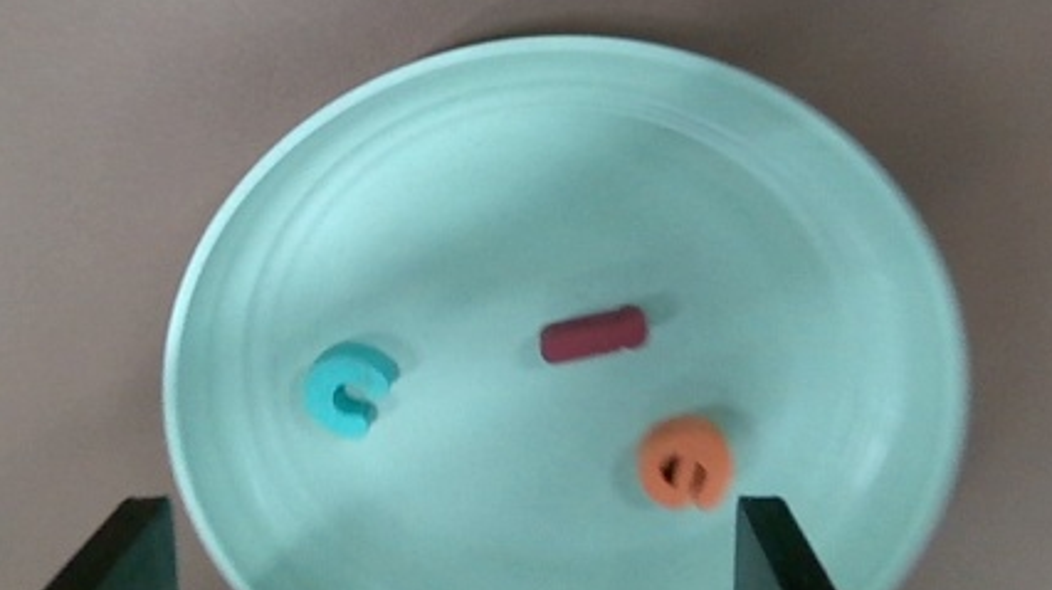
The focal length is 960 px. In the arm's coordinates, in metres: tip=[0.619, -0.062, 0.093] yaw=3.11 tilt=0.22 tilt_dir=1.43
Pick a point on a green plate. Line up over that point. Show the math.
Green plate: pixel (463, 174)
Going straight down, the gripper lands at: (485, 294)
Error right in the picture ≈ -0.005 m
Error up in the picture ≈ 0.033 m
Picture right, in the arm's axes = (cos(yaw), sin(yaw)) = (cos(3.11), sin(3.11)) = (-1.000, 0.032)
Picture up, in the arm's axes = (-sin(yaw), cos(yaw)) = (-0.032, -1.000)
Move = error right × picture right + error up × picture up = -0.005 × (-1.000, 0.032) + 0.033 × (-0.032, -1.000) = (0.004, -0.033) m
Target = tip + move = (0.619, -0.062) + (0.004, -0.033) = (0.623, -0.095) m
Distance to move = √(0.004² + (-0.033)²) = 0.033 m
Lined up to begin with (within 0.02 m)? 0.033 ≥ 0.02, so no
